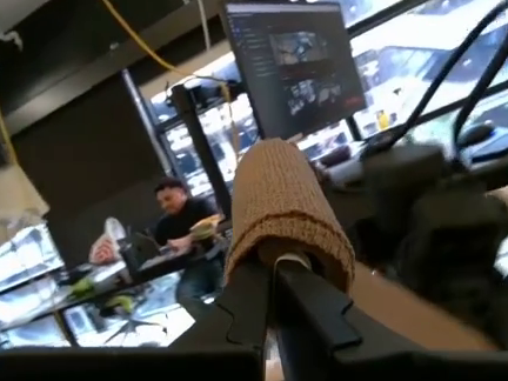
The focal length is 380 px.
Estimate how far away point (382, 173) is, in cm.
29.7
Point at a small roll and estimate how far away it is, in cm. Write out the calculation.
Pixel: (285, 218)
Edge pixels: (233, 207), (335, 217)
Size in pixels = √((335 − 233)² + (217 − 207)²) = 102 px
Physical size ≈ 3.1 cm
Distance from the camera = focal length × physical size ÷ size in pixels = 380 × 3.1 ÷ 102 = 11.5 cm
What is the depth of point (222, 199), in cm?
105.8
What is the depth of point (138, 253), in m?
2.244
